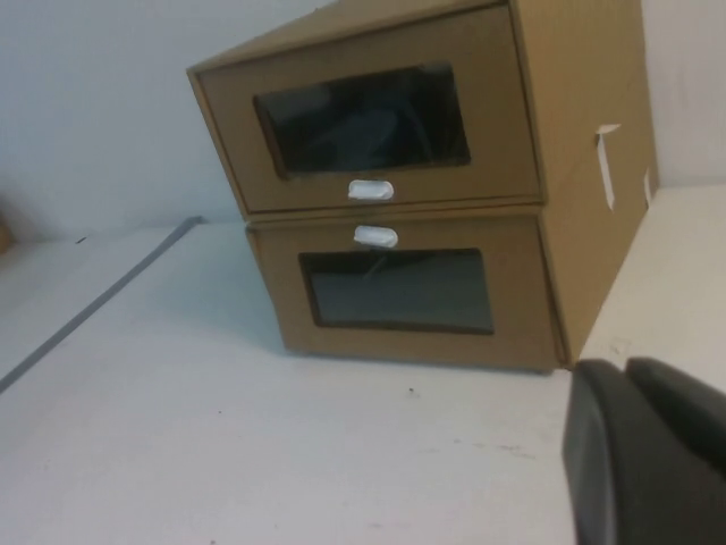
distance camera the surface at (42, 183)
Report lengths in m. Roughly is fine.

around 1.31 metres

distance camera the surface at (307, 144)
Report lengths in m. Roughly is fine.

around 0.56 metres

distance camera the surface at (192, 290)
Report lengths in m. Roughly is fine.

around 0.94 metres

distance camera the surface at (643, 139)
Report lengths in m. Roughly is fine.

around 0.74 metres

